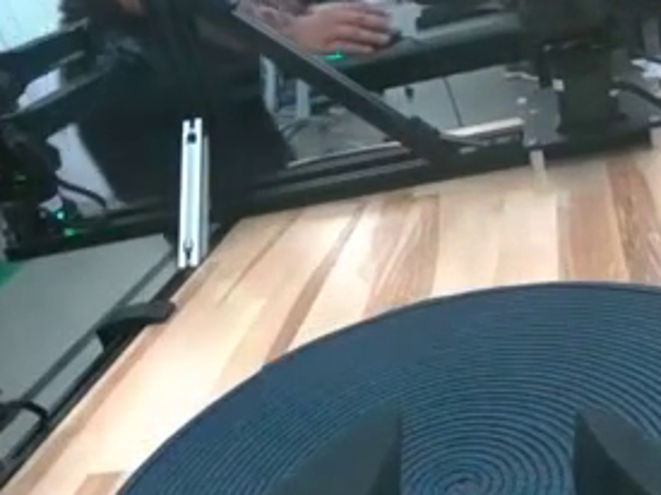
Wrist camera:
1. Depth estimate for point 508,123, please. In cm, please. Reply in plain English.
Point 508,123 is at a depth of 80.0 centimetres.
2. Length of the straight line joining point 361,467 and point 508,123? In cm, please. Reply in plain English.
The real-world distance between point 361,467 and point 508,123 is approximately 75.5 centimetres.
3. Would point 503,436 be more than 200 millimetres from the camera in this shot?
Yep
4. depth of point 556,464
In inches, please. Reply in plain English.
Measured from the camera, point 556,464 is 13.0 inches away.
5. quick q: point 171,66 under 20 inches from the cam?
Nope
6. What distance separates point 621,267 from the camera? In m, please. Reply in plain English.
The distance between the lens and point 621,267 is 0.484 metres.
